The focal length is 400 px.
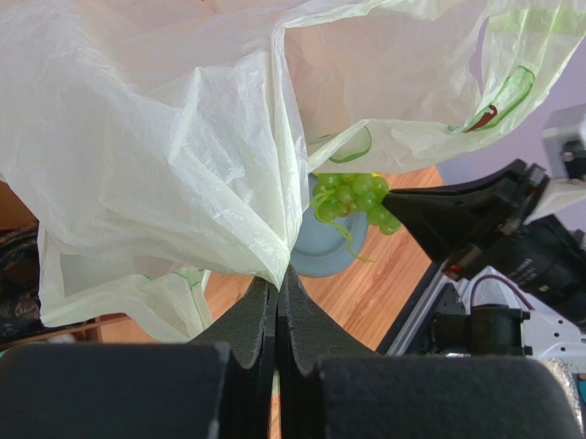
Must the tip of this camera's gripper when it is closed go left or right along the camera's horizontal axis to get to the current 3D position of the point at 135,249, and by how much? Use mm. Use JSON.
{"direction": "left", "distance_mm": 43}

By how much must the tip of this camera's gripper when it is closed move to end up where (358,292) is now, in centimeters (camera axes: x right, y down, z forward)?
(10.0, 8.5, 42.7)

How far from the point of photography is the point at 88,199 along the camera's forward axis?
112 mm

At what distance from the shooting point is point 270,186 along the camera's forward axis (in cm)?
11.8

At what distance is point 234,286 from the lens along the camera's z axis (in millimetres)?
447

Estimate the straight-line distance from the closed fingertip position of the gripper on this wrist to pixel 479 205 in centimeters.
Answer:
22.4

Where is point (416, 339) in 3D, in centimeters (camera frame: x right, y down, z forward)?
(19.6, 19.1, 63.3)

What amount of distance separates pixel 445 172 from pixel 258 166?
79.0 centimetres

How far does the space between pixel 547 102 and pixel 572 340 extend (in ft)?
1.264

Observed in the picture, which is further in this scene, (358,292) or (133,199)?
(358,292)

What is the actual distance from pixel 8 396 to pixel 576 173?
311mm

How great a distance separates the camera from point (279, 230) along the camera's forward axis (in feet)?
0.397

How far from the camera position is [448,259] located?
13.85 inches

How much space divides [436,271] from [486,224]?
431 mm

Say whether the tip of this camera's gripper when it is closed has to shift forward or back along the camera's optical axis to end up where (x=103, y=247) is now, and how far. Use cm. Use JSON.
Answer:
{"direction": "back", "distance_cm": 2.9}

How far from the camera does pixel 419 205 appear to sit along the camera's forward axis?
0.355 meters

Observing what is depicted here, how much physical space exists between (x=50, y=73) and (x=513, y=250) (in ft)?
1.038

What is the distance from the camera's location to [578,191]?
0.860 feet

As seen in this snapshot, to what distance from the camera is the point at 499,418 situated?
1.22 inches

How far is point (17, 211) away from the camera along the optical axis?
0.304 meters

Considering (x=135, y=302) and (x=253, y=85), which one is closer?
(x=253, y=85)

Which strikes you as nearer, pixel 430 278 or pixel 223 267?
pixel 223 267

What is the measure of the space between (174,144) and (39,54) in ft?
0.165

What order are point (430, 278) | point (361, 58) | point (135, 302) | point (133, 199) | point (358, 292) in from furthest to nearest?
1. point (430, 278)
2. point (358, 292)
3. point (361, 58)
4. point (135, 302)
5. point (133, 199)

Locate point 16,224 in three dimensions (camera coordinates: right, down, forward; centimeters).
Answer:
(-21.4, 0.4, 29.6)

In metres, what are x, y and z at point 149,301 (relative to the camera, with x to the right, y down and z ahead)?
(-0.062, 0.035, 0.168)

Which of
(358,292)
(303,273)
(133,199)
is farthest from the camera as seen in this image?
(358,292)
